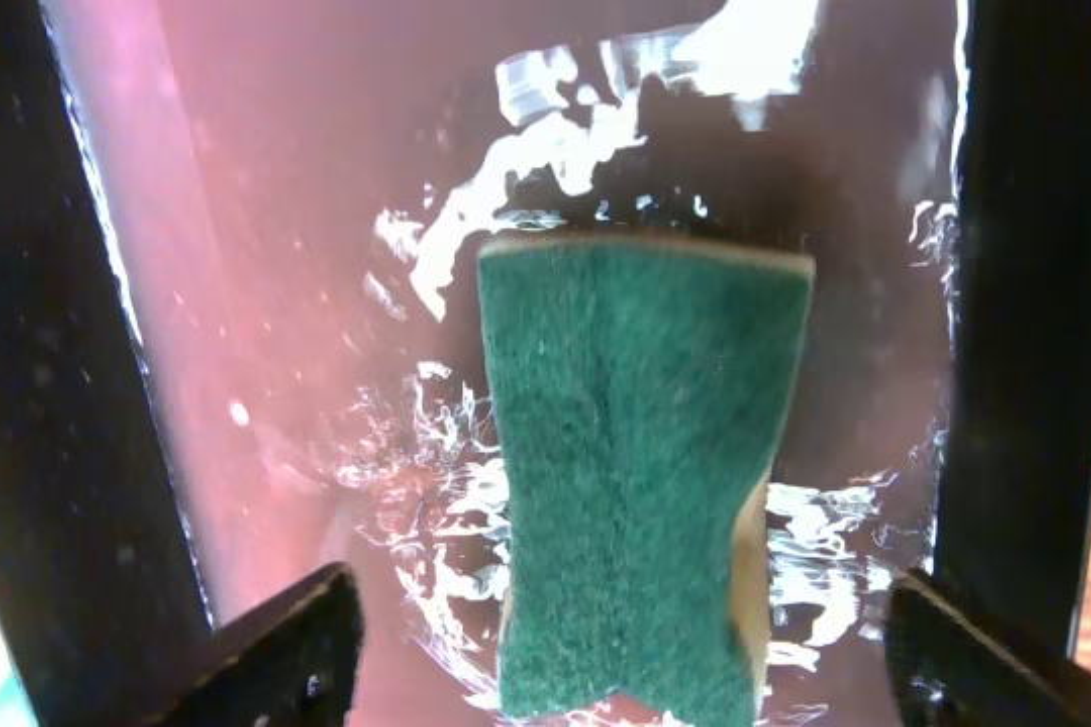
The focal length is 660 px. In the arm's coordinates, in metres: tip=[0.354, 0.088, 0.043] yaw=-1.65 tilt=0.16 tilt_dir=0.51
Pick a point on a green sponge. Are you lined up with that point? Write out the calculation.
Green sponge: at (641, 326)
Spot straight below the gripper: (631, 523)
Offset right in the image: about 0.001 m
Offset up in the image: about 0.036 m
Image right, in the arm's axes = (cos(yaw), sin(yaw)) = (cos(-1.65), sin(-1.65)) = (-0.079, -0.997)
Image up, in the arm's axes = (-sin(yaw), cos(yaw)) = (0.997, -0.079)
Move = offset right * image right + offset up * image up = 0.001 * (-0.079, -0.997) + 0.036 * (0.997, -0.079) = (0.036, -0.004) m
Target = tip + move = (0.354, 0.088) + (0.036, -0.004) = (0.390, 0.084) m
Distance to move = sqrt(0.036^2 + (-0.004)^2) = 0.036 m
Lined up (within 0.02 m)? 0.036 >= 0.02, so no
